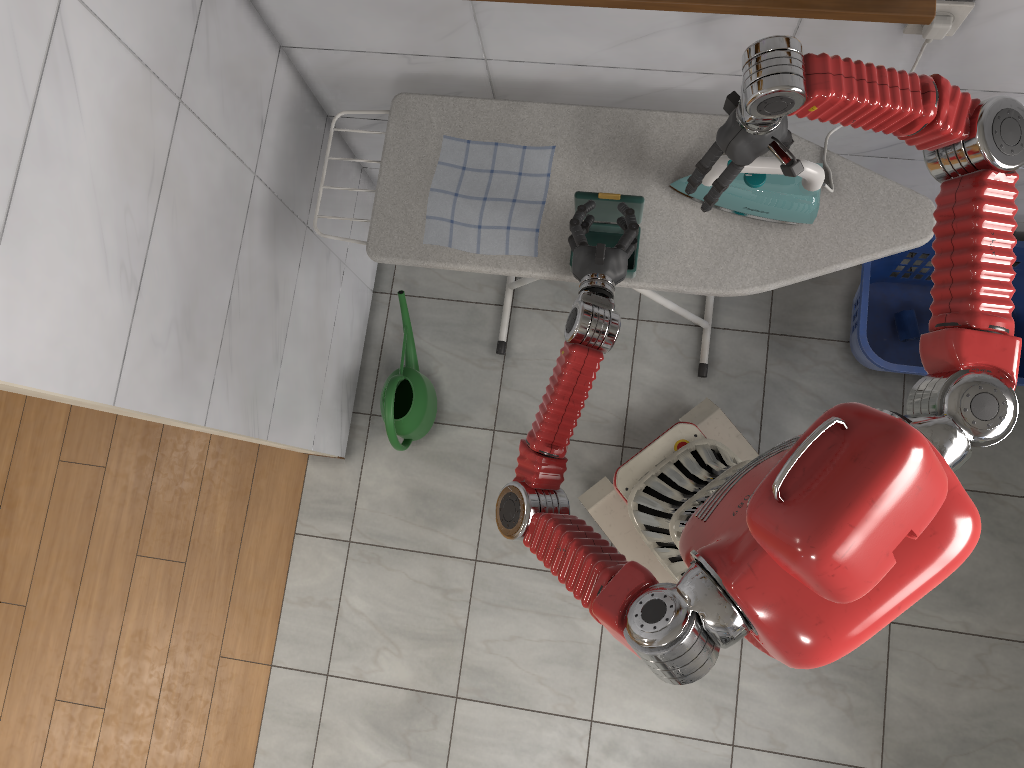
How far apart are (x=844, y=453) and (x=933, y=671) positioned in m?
1.769

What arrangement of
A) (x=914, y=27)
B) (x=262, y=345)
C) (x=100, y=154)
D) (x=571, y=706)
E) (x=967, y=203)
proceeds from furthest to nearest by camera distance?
(x=571, y=706)
(x=262, y=345)
(x=914, y=27)
(x=100, y=154)
(x=967, y=203)

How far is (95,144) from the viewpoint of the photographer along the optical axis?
1150 mm

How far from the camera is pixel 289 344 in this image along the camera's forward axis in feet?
6.282

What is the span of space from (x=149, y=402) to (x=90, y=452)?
1.391 meters

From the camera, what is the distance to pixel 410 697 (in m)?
2.281

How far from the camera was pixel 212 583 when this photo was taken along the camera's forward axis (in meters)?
2.404

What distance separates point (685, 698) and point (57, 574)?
199.7cm

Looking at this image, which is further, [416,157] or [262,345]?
[262,345]

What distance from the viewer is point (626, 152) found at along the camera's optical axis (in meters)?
1.564

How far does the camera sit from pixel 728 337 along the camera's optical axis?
2.357 meters

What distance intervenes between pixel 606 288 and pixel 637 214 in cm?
27.4

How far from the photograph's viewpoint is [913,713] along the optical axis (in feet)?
6.981

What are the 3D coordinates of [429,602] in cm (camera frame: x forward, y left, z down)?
(232.2, 25.0, 66.2)

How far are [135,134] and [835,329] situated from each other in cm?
194.1

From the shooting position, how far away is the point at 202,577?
2.411 metres

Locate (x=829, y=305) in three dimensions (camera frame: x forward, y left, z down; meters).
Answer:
(2.340, -0.969, -0.240)

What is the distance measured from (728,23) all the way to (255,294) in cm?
111.4

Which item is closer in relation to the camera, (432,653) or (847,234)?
(847,234)

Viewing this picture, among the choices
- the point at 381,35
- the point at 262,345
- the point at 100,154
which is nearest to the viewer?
the point at 100,154

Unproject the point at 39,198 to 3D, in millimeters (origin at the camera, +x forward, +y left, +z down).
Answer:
(1054, 650, -255)

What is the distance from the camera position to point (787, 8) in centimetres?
106.6

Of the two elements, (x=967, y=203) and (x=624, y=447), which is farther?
(x=624, y=447)
